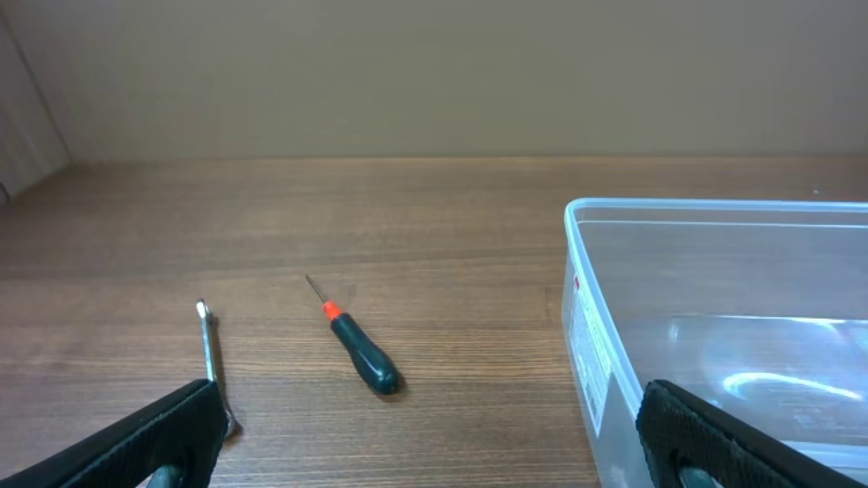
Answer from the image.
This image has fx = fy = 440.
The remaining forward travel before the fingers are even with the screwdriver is 15.6cm.
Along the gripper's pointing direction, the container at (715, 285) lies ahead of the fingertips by 21.1cm.
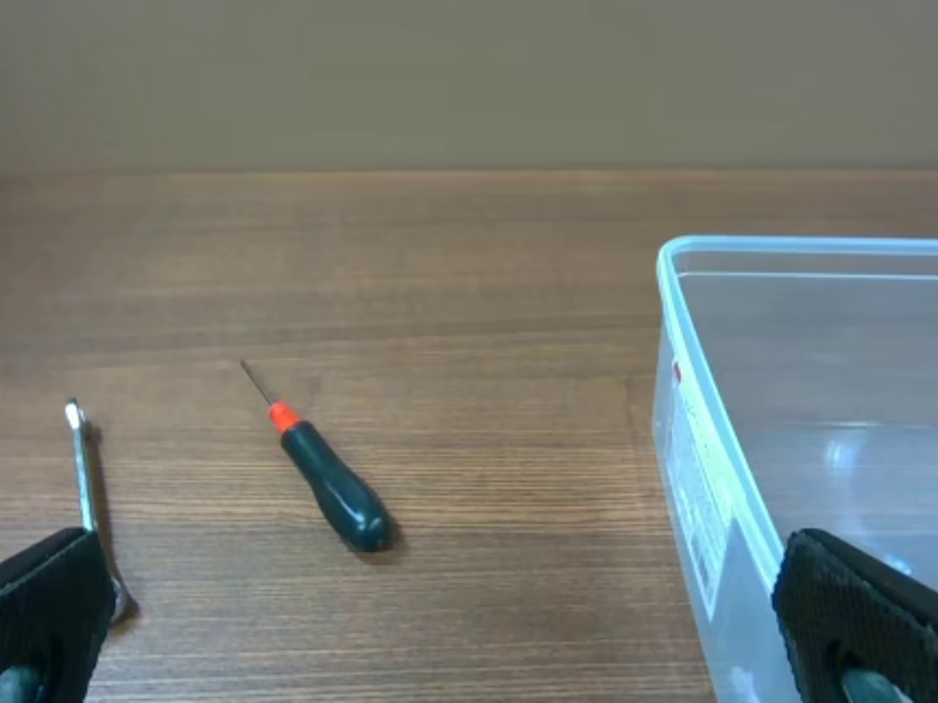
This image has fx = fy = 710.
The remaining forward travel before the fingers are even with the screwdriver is 15.6cm.
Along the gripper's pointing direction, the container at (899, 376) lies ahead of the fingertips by 21.1cm.
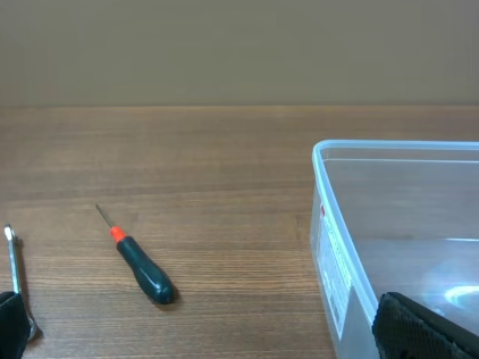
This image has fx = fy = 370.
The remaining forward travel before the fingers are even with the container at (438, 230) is 21.3cm.
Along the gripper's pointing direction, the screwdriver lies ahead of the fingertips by 15.6cm.
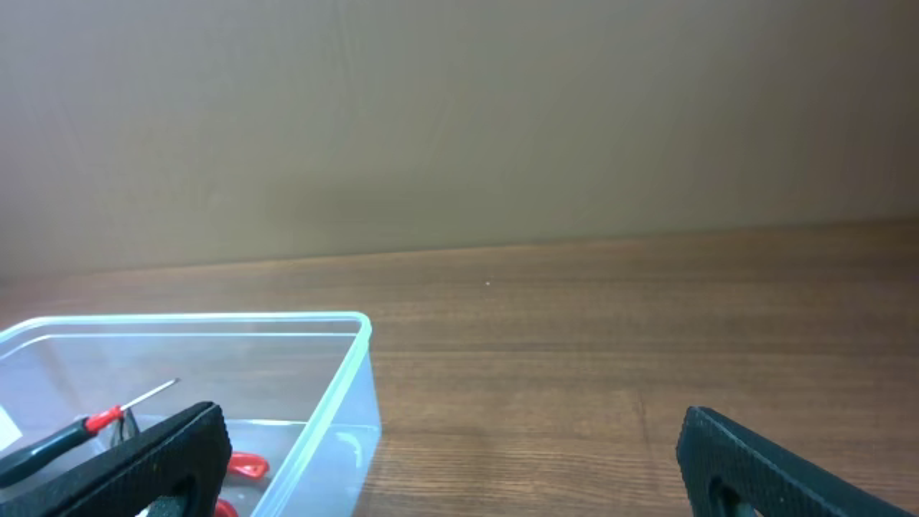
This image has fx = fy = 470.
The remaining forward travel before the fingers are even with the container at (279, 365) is 21.3cm.
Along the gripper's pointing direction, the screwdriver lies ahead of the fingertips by 17.1cm.
